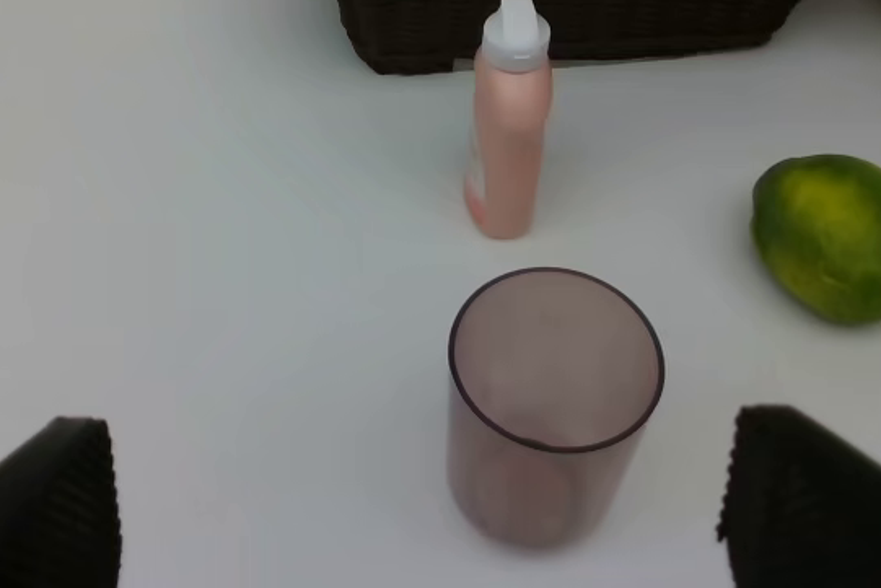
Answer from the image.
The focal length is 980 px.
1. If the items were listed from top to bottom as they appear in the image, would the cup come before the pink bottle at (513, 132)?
No
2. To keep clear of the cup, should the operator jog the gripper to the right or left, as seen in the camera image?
Left
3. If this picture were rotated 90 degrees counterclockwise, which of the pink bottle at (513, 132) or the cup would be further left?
The pink bottle
